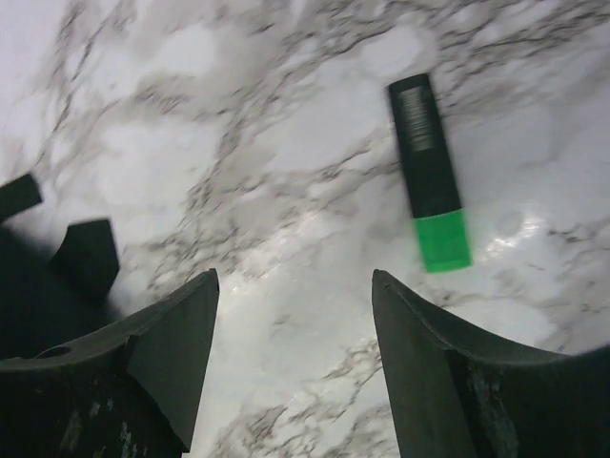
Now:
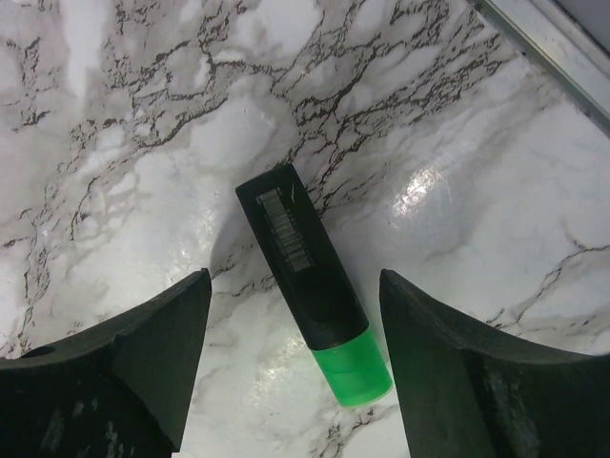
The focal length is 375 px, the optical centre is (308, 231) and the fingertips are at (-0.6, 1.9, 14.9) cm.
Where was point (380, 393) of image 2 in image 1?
[461, 266]
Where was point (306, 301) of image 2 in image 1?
[419, 176]
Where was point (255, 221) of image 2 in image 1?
[395, 111]
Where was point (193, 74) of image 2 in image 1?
[374, 7]
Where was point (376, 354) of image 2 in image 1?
[462, 234]
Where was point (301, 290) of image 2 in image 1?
[418, 166]
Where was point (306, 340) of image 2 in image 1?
[412, 209]
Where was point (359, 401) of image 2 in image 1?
[442, 268]
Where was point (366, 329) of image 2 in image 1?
[459, 211]
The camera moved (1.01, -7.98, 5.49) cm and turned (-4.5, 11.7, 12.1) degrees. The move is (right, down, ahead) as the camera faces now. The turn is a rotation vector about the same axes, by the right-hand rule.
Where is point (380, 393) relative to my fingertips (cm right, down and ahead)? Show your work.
Same point in image 1: (461, 266)
Lens distortion: small
With the camera's turn undone = (461, 266) rotated by (4.5, -11.7, -12.1) degrees = (378, 212)
Shift in y = 212 - 393 = -181 px
Pixels from centre = 212 - 231 = -19 px
Depth = (focal length · move down - pixels from centre · move ahead) / shift = (375 · (-7.98) - (-19) · 5.49) / (-181) = (-2992.5 - (-104.31)) / (-181) = -2888.19 / (-181) = 16.0 cm
Right of the camera = (x - centre x) · depth / focal length = (380 - 308) · 16.0 / 375 = 3.1 cm
Down from the camera = (y - centre y) · depth / focal length = (393 - 231) · 16.0 / 375 = 6.9 cm
From the fingertips = (right, down, depth) - fingertips = (3.1, 6.9, 16.0) - (-0.6, 1.9, 14.9) = (3.7, 5.0, 1.1) cm
Between the fingers? no
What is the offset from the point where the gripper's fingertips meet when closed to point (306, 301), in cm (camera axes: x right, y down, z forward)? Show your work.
Same point in image 1: (419, 176)
Lens distortion: small
With the camera's turn undone = (419, 176) rotated by (4.5, -11.7, -12.1) degrees = (324, 134)
Shift in y = 134 - 301 = -167 px
Pixels from centre = 134 - 231 = -97 px
Depth = (focal length · move down - pixels from centre · move ahead) / shift = (375 · (-7.98) - (-97) · 5.49) / (-167) = (-2992.5 - (-532.53)) / (-167) = -2459.97 / (-167) = 14.7 cm
Right of the camera = (x - centre x) · depth / focal length = (306 - 308) · 14.7 / 375 = -0.1 cm
Down from the camera = (y - centre y) · depth / focal length = (301 - 231) · 14.7 / 375 = 2.7 cm
From the fingertips = (right, down, depth) - fingertips = (-0.1, 2.7, 14.7) - (-0.6, 1.9, 14.9) = (0.5, 0.8, -0.2) cm
Between the fingers? yes
